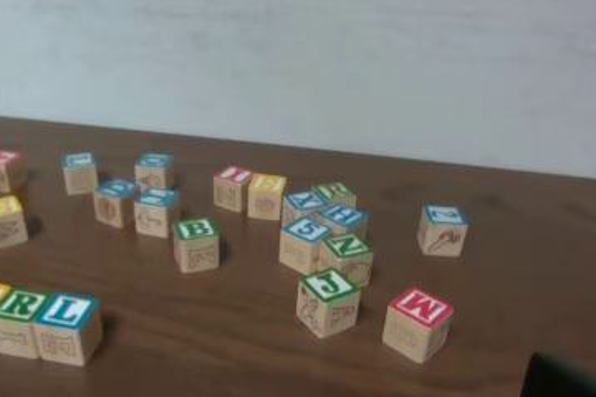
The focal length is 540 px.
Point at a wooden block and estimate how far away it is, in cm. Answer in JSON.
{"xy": [418, 313], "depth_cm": 33.1}
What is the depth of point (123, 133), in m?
0.66
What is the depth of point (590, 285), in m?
0.41
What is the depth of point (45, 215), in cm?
48.9
